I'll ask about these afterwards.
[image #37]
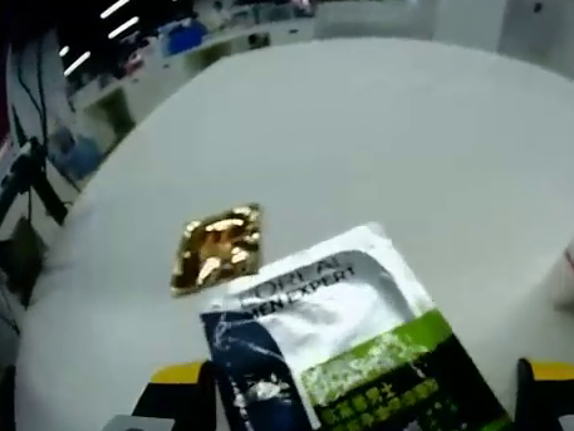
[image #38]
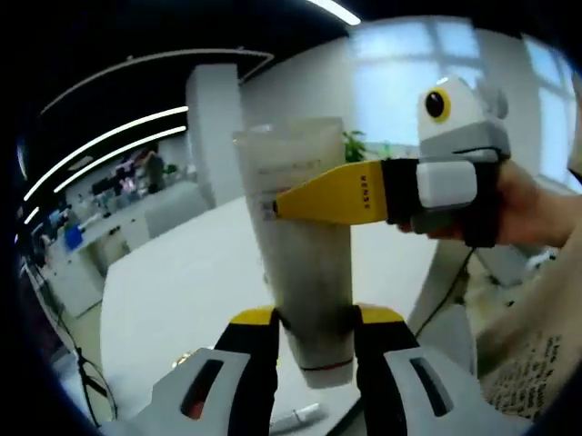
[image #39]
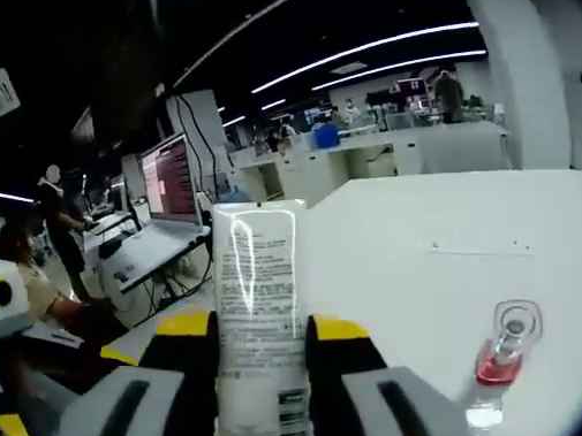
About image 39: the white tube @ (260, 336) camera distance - 0.100 meters.
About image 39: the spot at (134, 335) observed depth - 0.410 meters.
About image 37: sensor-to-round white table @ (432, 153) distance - 0.204 meters.
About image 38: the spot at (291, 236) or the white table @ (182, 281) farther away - The white table @ (182, 281).
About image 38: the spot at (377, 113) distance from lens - 1.889 meters.
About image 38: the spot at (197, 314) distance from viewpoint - 0.405 meters.
